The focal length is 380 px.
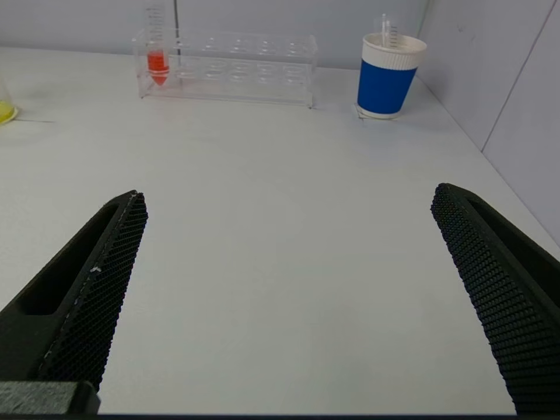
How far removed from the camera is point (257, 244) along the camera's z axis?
306 mm

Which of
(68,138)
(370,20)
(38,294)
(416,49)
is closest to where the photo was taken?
(38,294)

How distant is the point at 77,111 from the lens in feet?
1.513

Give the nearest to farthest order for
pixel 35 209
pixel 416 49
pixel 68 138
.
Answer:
pixel 35 209 < pixel 68 138 < pixel 416 49

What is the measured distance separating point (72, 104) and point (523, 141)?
20.69 inches

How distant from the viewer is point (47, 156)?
0.379 m

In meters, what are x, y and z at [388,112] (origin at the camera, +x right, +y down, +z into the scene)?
(0.141, -0.127, 0.507)

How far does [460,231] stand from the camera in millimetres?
111

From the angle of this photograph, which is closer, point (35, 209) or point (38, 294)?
point (38, 294)

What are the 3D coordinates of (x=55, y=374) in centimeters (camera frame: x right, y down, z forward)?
(-4.1, 3.0, 6.7)

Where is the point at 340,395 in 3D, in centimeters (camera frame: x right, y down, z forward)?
(3.4, 10.6, 21.6)

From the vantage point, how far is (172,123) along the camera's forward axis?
45.6 cm

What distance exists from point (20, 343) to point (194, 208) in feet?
0.885

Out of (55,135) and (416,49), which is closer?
(55,135)

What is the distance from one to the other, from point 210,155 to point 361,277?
8.24 inches

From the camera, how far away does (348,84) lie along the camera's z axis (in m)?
0.605

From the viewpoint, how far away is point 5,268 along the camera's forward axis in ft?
0.861

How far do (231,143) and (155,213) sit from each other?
143 millimetres

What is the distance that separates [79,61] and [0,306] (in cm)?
49.8

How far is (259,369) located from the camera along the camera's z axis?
223mm

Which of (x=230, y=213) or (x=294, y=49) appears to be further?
(x=294, y=49)

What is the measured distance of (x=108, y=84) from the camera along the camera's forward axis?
1.764 ft

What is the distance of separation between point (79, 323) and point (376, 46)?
46.3 cm
